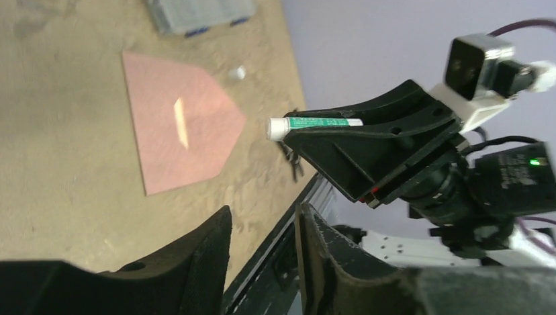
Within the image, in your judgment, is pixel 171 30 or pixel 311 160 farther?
pixel 171 30

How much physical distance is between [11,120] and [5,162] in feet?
0.113

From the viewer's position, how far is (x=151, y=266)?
0.069m

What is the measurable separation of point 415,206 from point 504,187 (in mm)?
74

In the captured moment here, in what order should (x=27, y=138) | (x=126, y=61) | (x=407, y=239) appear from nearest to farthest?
(x=27, y=138), (x=126, y=61), (x=407, y=239)

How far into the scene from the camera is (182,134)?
1.275 ft

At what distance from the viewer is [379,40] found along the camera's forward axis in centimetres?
67.3

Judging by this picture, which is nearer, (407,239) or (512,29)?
(407,239)

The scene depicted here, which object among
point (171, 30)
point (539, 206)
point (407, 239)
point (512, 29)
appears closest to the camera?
point (539, 206)

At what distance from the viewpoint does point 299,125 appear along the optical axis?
215 mm

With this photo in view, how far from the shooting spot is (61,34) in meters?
0.273

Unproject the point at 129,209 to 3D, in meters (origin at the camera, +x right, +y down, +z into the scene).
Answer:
(-0.161, 0.057, 0.312)

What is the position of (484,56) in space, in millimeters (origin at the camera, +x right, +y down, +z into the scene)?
(149, -73, 204)

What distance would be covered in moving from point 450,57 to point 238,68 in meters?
0.332

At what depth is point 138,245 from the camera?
1.040 feet

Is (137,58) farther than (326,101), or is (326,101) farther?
(326,101)

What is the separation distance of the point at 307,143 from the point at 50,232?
0.232 m

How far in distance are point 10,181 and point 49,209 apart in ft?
0.117

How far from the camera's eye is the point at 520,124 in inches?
23.99

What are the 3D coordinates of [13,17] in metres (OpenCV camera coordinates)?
(-0.219, -0.116, 0.243)

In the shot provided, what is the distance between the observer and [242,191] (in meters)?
0.491

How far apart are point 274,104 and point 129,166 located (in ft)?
1.189

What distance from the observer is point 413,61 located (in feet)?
2.155
